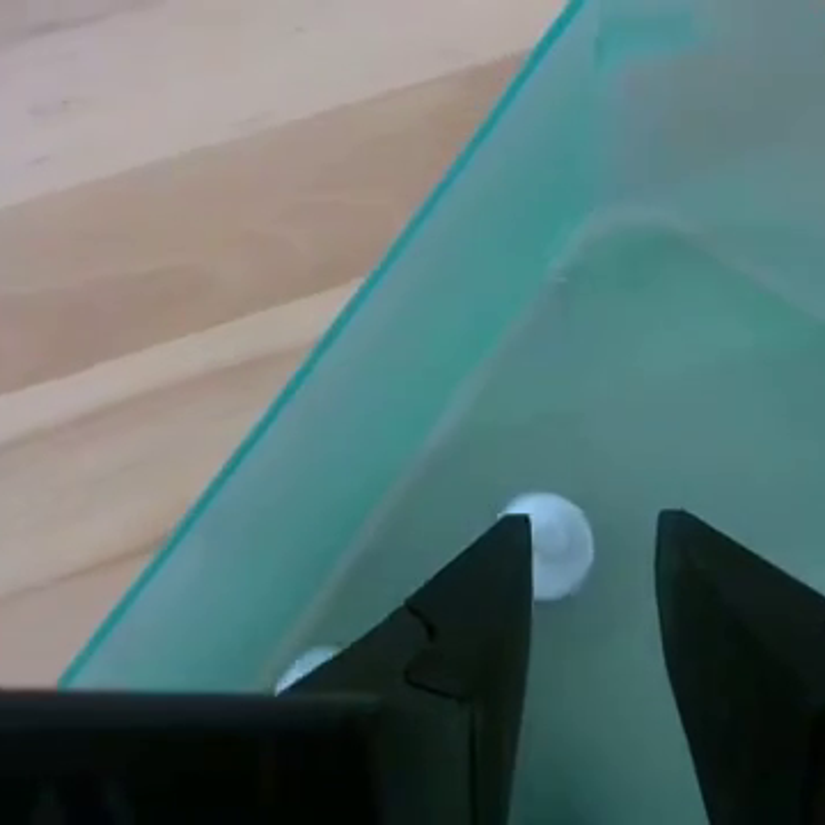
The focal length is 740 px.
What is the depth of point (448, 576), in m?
0.082
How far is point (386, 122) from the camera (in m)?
0.188
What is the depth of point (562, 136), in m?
0.183
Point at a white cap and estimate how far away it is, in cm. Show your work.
Pixel: (555, 516)
Opposite edges: (537, 494), (573, 593)
Span in the image = √((573 − 537)² + (593 − 494)²) = 105 px
Physical span ≈ 2.2 cm
Distance = focal length × physical span ÷ span in the image = 740 × 2.2 ÷ 105 = 15.5 cm
